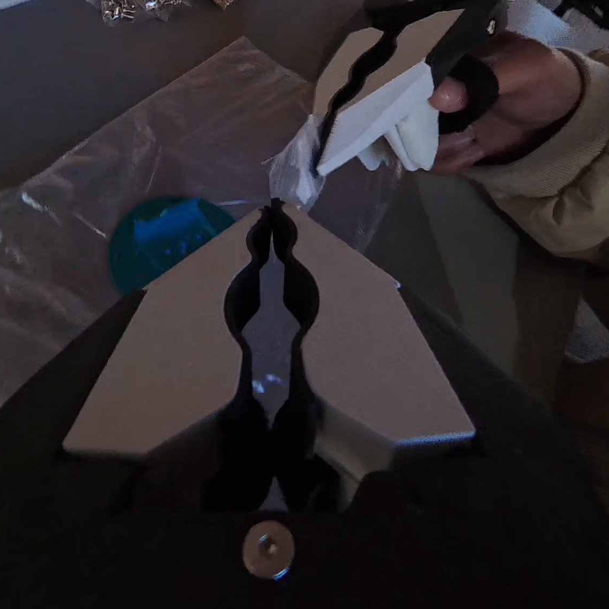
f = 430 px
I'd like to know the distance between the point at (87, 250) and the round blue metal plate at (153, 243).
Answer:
3.3 cm
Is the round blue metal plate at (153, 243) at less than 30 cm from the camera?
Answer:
Yep
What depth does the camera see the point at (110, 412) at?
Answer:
7.0 cm
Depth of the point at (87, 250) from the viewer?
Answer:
21.8 cm
